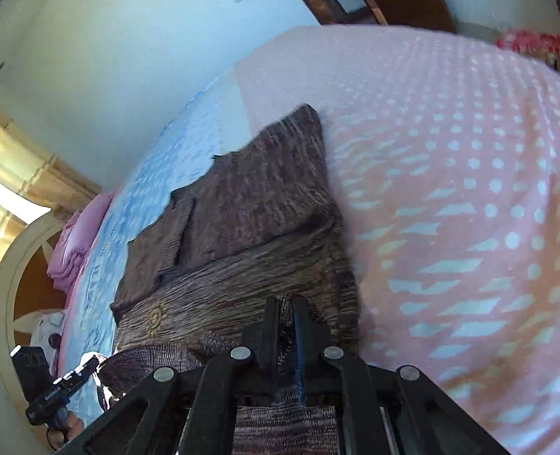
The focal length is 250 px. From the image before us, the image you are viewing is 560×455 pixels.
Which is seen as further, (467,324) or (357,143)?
(357,143)

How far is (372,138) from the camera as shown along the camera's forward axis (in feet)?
0.666

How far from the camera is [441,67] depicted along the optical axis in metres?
0.197

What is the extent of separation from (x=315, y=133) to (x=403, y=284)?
7.13 inches

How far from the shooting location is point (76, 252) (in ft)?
3.231

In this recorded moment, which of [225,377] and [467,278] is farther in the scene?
[467,278]

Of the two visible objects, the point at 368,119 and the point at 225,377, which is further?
the point at 368,119

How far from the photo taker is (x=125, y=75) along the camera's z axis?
151.9 cm

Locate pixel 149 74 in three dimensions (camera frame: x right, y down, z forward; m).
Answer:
(-1.092, -1.299, 1.583)

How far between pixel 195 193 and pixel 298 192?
23.3cm

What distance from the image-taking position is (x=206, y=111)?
72.2 cm

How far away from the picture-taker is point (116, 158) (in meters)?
2.023

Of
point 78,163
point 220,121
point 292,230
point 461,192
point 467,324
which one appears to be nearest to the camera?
point 467,324

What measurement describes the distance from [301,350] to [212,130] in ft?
1.795

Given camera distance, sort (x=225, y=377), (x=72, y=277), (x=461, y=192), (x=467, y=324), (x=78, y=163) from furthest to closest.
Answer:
(x=78, y=163) → (x=72, y=277) → (x=461, y=192) → (x=467, y=324) → (x=225, y=377)

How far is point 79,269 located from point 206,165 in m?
1.198

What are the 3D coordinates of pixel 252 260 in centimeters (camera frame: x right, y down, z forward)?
(-2.4, 2.9, 21.2)

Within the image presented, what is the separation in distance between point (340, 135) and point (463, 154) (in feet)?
0.408

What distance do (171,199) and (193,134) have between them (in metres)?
0.309

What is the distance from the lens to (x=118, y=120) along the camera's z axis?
1775mm

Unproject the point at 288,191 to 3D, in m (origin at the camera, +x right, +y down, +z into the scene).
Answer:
(0.008, -0.033, 0.226)

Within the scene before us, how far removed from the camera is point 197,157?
480 mm

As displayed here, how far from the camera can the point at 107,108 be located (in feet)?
5.427
